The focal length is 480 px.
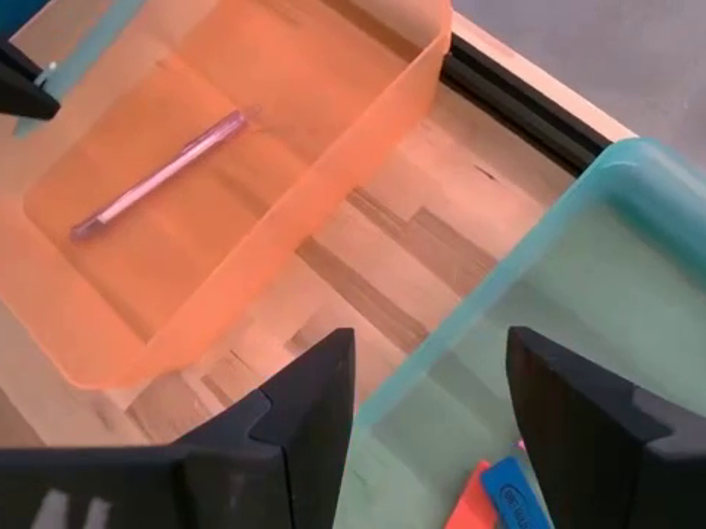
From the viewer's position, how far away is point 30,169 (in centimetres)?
33.8

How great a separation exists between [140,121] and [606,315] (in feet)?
1.035

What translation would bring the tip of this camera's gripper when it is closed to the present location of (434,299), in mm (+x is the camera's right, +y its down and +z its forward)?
(27, 1, 160)

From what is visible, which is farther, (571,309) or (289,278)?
(289,278)

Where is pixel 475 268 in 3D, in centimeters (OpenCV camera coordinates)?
(7.0, 0.2, 26.7)

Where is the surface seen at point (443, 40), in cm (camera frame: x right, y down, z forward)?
(4.6, -11.4, 23.9)

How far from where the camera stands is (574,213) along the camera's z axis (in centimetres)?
26.1

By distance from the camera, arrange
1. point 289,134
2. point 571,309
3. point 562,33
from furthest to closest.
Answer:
point 562,33 > point 289,134 > point 571,309

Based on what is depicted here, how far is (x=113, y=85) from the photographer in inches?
13.44

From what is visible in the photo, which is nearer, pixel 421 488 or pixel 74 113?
pixel 421 488

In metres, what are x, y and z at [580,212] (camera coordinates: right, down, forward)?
(0.129, -0.030, 0.261)

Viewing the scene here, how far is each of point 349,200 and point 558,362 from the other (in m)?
0.219

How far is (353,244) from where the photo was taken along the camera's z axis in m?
0.284

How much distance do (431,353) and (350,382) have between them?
0.172 meters

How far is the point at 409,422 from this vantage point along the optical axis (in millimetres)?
255

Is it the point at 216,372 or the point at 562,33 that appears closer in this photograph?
the point at 216,372

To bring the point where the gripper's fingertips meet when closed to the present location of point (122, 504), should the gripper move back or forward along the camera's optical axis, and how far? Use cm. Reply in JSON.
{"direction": "back", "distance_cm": 7.0}

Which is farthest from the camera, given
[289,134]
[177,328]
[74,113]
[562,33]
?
[562,33]

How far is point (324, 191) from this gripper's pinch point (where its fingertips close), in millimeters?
162

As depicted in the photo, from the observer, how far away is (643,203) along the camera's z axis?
0.237 metres

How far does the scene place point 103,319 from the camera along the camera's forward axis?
302 mm

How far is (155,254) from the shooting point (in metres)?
0.306

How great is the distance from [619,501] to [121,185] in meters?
0.331

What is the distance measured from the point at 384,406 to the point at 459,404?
0.041 metres

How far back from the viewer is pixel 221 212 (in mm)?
304

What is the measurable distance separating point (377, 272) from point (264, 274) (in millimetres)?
64

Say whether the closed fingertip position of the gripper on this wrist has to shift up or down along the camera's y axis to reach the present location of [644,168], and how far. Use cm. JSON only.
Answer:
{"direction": "up", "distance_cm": 6.5}
